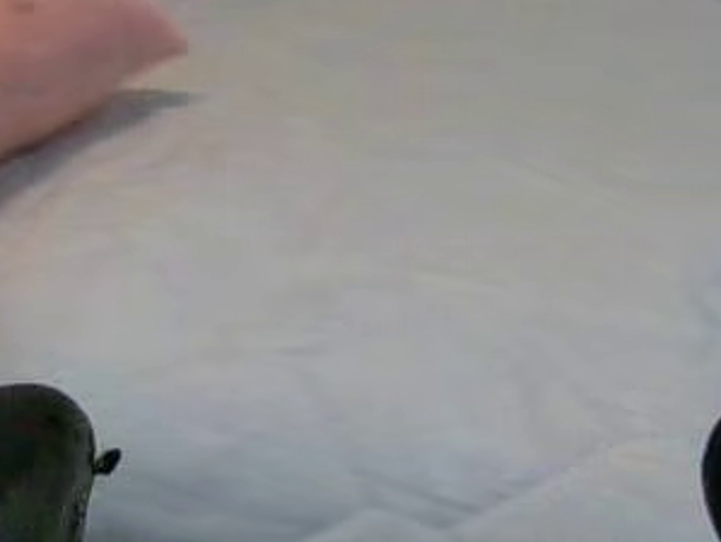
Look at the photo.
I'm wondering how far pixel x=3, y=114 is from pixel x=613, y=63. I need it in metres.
It's about 0.557 m.

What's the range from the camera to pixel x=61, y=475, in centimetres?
9.0 cm, roughly.

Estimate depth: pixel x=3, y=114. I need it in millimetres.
About 571 mm.

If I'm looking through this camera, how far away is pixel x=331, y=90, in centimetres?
Roughly 82.7 cm.

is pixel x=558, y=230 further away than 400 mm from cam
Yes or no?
Yes

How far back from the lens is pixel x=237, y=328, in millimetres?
Pixel x=237, y=328 sits about 501 mm away.

